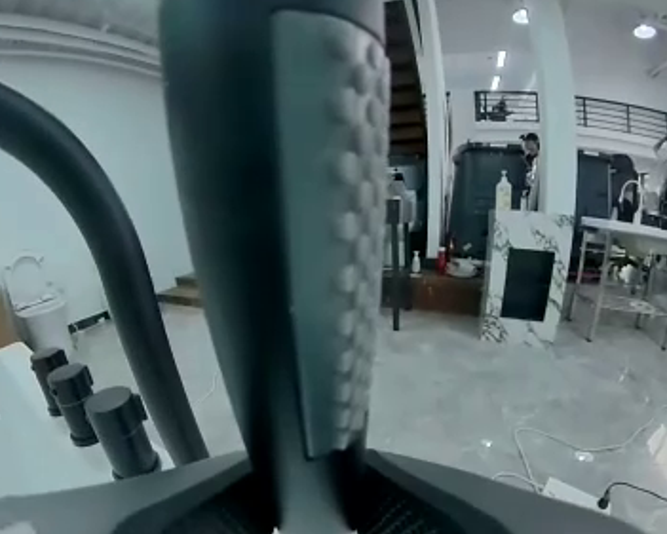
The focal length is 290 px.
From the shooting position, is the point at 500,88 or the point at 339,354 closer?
the point at 339,354

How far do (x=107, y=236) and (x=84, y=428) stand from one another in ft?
0.885

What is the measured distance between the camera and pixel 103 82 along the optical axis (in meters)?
2.169

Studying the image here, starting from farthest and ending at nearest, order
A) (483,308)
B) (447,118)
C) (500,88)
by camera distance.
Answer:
1. (500,88)
2. (447,118)
3. (483,308)

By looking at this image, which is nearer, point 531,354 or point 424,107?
point 531,354

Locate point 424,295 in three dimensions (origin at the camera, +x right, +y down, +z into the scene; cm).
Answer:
(72.9, 21.5, 223.0)

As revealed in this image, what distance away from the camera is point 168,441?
136mm

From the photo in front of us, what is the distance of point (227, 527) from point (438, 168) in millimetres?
2600

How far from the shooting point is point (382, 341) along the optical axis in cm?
177.1

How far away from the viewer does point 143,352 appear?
124 mm

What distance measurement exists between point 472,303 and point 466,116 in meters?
2.174

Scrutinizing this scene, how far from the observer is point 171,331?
2049mm

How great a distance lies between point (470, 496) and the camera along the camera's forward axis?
0.055m

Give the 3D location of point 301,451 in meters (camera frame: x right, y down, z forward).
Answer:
(-0.008, 0.044, 0.059)

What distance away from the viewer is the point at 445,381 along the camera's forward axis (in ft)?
4.276

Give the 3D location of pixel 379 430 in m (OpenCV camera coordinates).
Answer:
(0.185, 0.632, 0.996)

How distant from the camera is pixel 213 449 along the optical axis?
2.976 ft

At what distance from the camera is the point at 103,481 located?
178 mm

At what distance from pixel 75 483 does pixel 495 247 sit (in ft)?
6.249

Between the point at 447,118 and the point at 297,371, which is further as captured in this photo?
the point at 447,118

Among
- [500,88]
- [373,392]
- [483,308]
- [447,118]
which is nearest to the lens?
[373,392]

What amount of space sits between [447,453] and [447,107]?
3389mm

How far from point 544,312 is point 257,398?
197.2 centimetres
